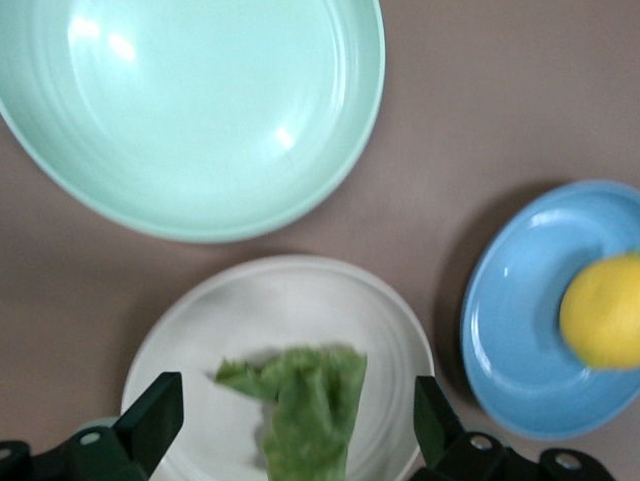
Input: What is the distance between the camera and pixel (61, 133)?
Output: Roughly 7.9 inches
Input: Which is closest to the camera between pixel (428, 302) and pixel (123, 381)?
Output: Pixel (123, 381)
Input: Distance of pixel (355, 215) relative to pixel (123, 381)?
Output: Roughly 7.0 inches
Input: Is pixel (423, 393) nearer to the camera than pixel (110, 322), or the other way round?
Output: Pixel (423, 393)
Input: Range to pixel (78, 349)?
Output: Roughly 9.1 inches
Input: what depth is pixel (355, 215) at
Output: Roughly 10.1 inches
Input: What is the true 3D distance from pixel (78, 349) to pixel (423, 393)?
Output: Roughly 8.0 inches
